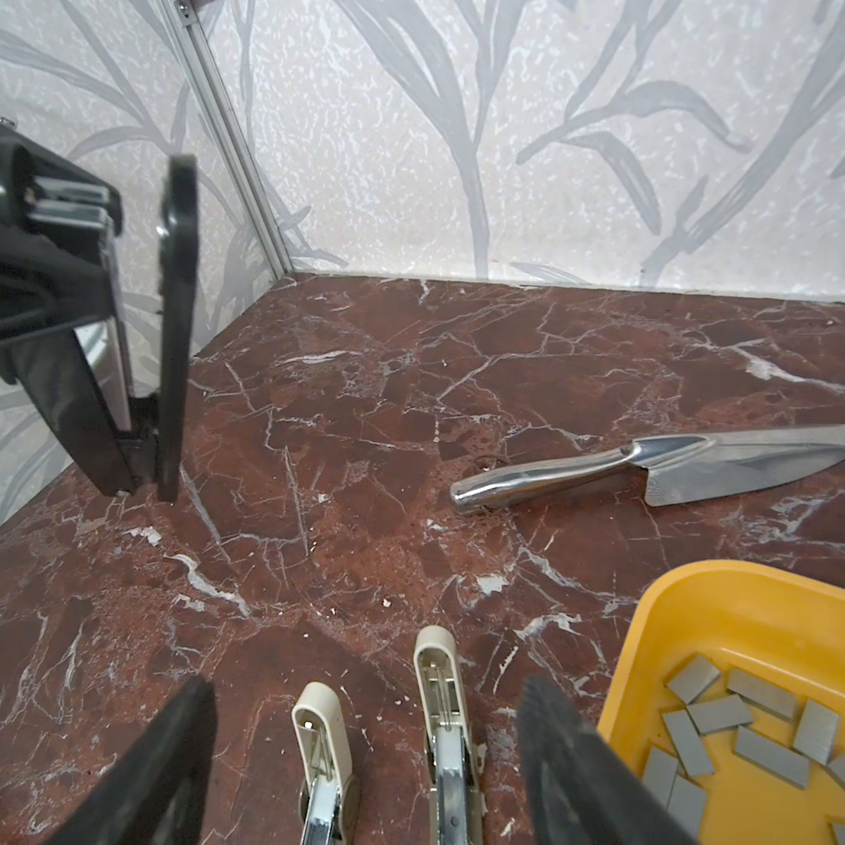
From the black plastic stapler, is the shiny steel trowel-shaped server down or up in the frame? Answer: down
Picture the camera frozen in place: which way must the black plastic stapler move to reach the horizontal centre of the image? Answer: right
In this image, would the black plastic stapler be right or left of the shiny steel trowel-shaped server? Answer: left
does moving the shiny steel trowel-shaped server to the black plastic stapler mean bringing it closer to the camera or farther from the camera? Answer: closer
